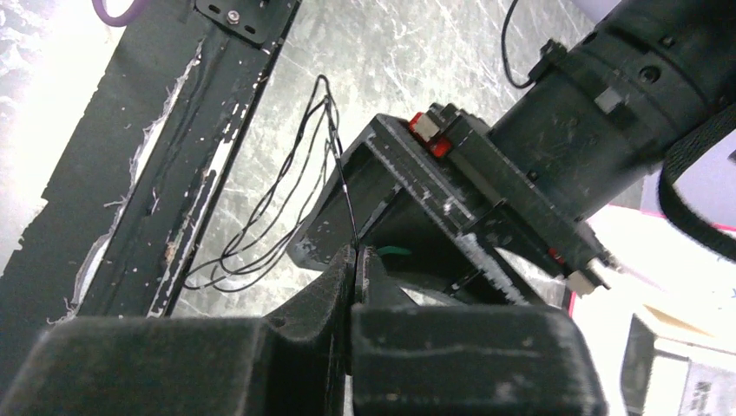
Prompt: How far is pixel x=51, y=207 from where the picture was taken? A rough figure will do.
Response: About 30 centimeters

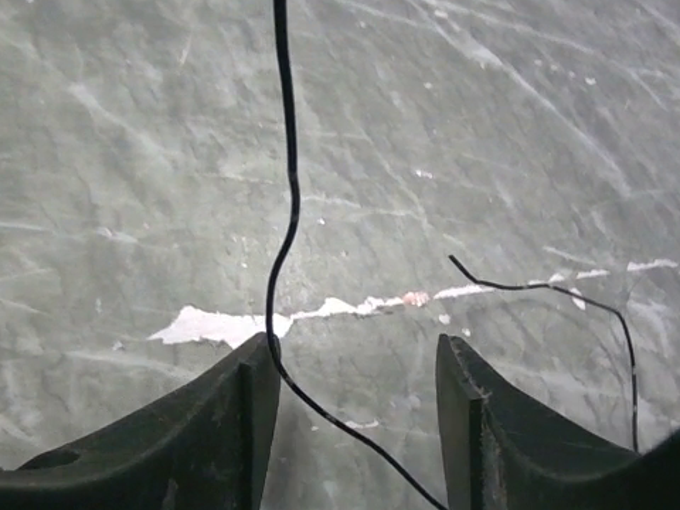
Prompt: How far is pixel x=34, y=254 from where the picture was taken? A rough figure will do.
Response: About 17 centimeters

